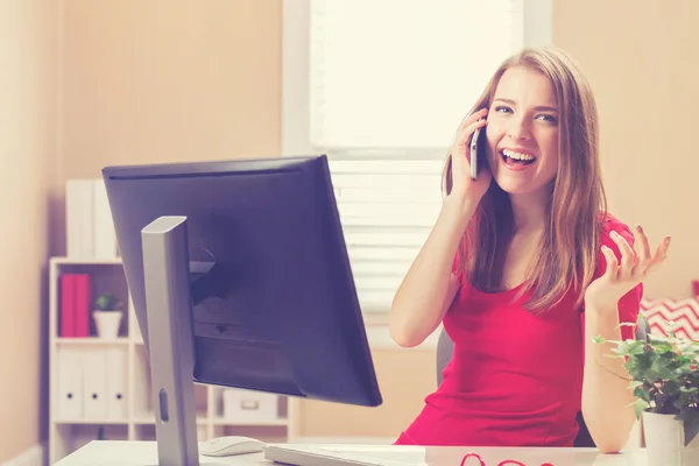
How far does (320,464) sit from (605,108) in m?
2.84

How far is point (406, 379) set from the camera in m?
3.78

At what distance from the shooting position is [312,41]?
12.3 ft

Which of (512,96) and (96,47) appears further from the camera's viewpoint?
(96,47)

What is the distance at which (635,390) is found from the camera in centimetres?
122

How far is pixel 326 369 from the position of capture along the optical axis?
3.72 ft

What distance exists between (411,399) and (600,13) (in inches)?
71.5

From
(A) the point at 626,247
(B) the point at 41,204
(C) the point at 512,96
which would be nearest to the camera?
(A) the point at 626,247

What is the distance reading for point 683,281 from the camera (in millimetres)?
3725

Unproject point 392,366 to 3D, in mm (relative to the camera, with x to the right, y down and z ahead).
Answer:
(180, 566, 3781)

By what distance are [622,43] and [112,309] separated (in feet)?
7.86

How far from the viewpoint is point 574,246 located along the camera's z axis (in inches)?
64.9

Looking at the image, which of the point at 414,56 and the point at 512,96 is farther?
the point at 414,56

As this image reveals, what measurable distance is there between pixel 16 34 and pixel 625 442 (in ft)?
9.27

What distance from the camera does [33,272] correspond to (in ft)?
11.7

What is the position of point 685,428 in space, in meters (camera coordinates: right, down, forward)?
(0.44, 0.26, 1.17)

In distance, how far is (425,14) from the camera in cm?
376

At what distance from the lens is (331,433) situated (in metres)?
3.78

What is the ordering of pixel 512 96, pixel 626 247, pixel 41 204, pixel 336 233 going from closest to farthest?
pixel 336 233
pixel 626 247
pixel 512 96
pixel 41 204

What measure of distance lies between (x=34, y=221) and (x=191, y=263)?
2.59 meters

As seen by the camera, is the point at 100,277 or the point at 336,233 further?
the point at 100,277

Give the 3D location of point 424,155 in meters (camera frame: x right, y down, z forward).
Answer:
(0.32, -0.33, 3.77)

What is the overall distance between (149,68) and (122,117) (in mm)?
240
